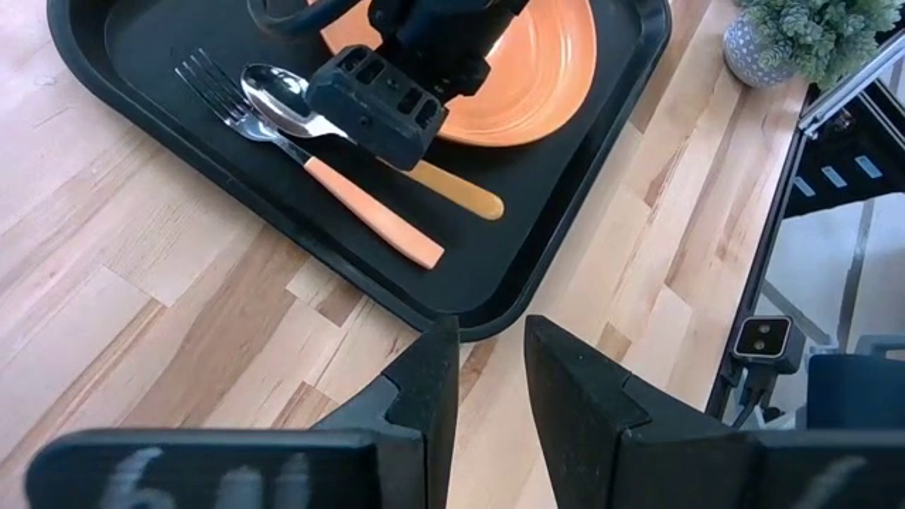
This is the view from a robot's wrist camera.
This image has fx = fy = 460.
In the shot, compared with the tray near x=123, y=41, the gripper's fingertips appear lower.
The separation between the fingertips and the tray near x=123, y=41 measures 32 centimeters.
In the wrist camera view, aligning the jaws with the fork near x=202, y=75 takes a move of 18 centimeters left and 7 centimeters up.
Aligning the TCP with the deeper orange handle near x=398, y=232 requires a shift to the left.
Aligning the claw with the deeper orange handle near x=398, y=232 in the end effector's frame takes 5 centimeters left and 4 centimeters down.
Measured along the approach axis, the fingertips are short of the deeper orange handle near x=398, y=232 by 21 centimeters.
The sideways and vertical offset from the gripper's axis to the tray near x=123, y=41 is 22 centimeters left and 9 centimeters up.
